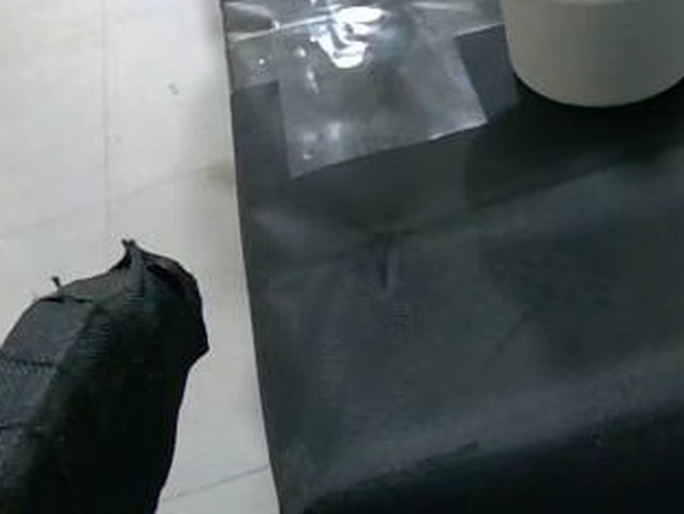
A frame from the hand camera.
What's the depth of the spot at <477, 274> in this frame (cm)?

That's 19.3 centimetres.

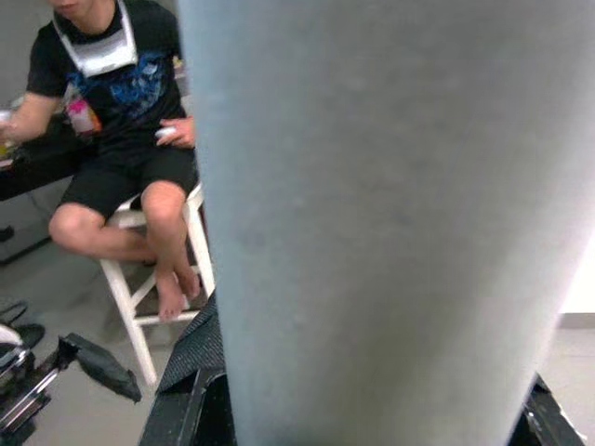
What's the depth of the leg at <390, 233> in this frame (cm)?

That's 4.6 centimetres.

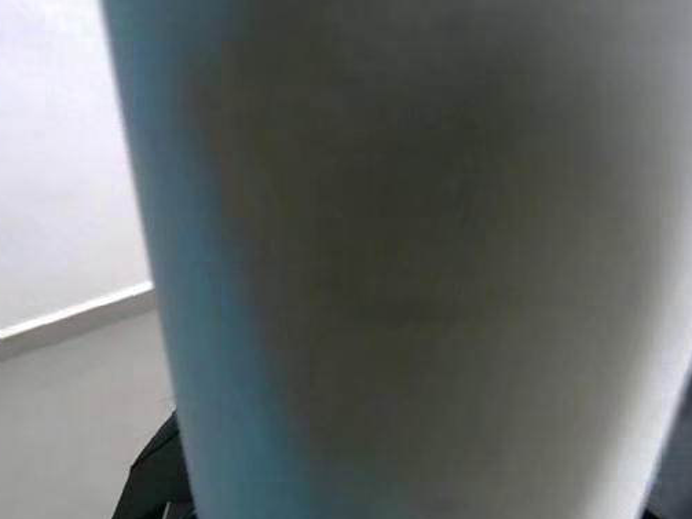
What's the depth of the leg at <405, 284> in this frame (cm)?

That's 5.0 centimetres.

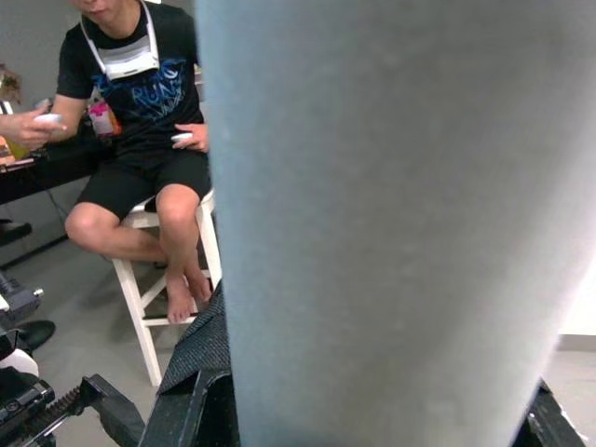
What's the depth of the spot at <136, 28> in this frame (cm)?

That's 104.4 centimetres.

